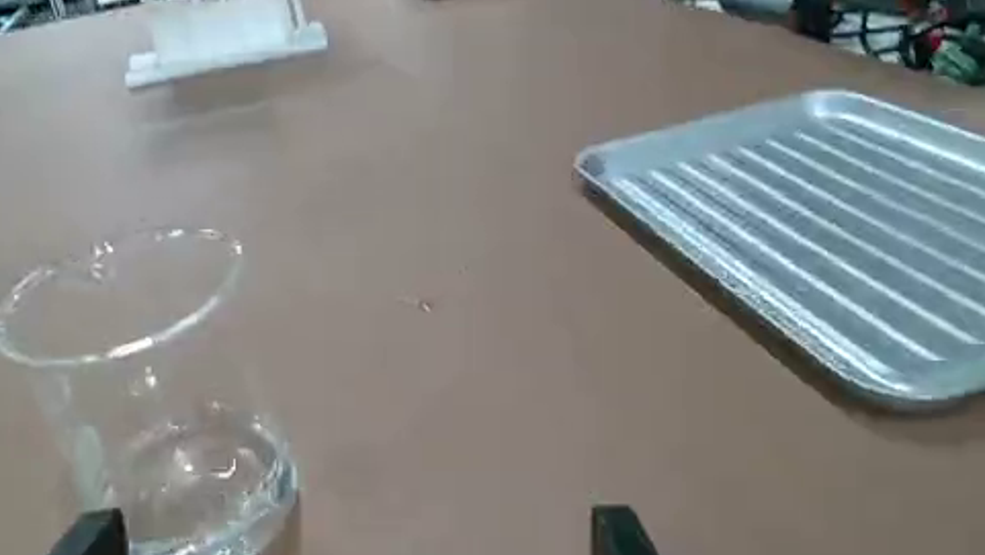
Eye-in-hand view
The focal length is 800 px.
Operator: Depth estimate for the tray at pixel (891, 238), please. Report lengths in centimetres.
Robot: 37
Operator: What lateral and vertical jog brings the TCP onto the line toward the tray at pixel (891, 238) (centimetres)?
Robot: 23 right and 3 up
